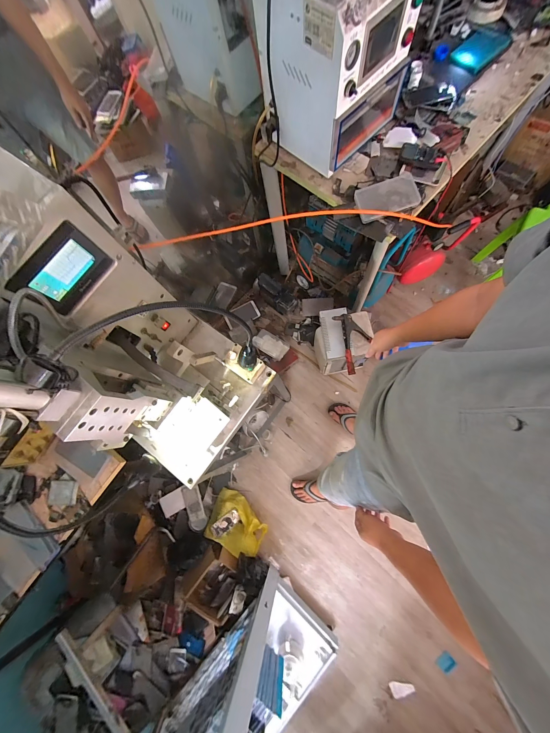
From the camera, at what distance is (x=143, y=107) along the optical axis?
1801mm

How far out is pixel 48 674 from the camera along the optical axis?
0.881 m

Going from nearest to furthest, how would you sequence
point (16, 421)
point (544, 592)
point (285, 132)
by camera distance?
point (544, 592) → point (16, 421) → point (285, 132)

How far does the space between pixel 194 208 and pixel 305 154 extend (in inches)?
40.74

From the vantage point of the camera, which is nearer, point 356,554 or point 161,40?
point 161,40

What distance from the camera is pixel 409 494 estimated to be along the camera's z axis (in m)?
0.327

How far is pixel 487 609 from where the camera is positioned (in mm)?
214

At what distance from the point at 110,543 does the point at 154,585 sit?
1.066 ft

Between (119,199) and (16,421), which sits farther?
(119,199)

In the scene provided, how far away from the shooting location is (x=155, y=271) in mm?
1492

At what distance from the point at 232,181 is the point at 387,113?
0.909 m

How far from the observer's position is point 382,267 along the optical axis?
1050 millimetres

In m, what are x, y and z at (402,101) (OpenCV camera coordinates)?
(0.406, -0.839, 0.834)

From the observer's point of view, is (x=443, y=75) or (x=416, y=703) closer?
(x=443, y=75)

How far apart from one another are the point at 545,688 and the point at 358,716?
1.572m

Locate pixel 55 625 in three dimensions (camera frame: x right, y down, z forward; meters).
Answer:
(-0.867, 1.029, 1.050)

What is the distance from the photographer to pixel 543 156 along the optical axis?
135.0 cm

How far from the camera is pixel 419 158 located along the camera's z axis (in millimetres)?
794

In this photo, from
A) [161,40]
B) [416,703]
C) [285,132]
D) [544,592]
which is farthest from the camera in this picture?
[416,703]

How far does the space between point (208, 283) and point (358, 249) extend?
0.884 metres

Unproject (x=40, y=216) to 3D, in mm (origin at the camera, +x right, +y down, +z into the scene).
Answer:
(-299, -192, 340)

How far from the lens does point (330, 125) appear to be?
0.708m

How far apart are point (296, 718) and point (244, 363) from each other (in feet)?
5.225
